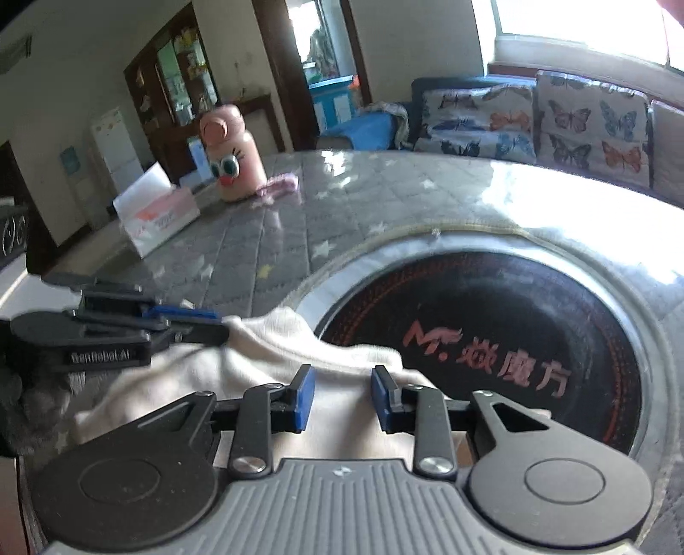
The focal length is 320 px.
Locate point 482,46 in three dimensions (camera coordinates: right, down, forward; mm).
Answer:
(809, -1442, 1274)

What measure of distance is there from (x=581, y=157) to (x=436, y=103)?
0.816m

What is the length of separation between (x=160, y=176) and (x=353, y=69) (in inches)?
158.04

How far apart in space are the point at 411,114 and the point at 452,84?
0.312 metres

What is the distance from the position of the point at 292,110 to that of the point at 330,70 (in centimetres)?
164.4

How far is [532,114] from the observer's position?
117.1cm

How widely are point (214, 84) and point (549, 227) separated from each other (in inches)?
134.05

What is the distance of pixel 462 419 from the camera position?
8.6 cm

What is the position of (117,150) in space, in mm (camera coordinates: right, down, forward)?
(-3120, -2017, 3246)

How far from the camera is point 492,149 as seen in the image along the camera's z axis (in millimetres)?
1233

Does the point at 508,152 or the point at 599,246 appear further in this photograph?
the point at 508,152

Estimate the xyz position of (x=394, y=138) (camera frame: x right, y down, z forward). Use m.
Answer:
(0.277, -0.829, 1.511)

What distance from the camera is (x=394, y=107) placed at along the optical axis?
1.499m

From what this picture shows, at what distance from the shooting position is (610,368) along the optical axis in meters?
0.148

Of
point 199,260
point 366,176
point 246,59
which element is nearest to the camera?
point 199,260

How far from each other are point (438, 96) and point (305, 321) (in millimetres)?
1707

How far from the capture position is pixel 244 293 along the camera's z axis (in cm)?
28.4

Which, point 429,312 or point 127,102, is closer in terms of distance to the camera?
point 429,312

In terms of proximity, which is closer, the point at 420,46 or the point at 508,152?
the point at 508,152

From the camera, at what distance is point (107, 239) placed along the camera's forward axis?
304.8 cm

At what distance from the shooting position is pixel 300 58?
215.4 cm

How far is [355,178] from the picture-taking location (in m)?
0.445

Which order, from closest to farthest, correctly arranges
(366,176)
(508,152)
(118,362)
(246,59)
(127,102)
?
1. (118,362)
2. (366,176)
3. (508,152)
4. (246,59)
5. (127,102)
